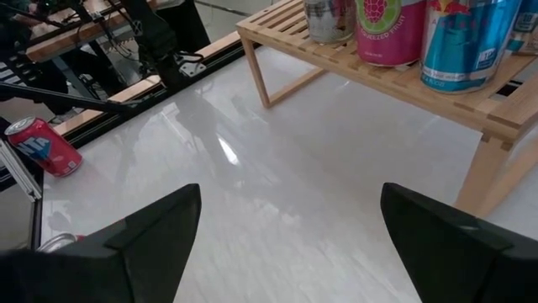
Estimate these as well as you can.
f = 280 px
The breadth of the red can near x=32, y=135 is about 6.4 centimetres.
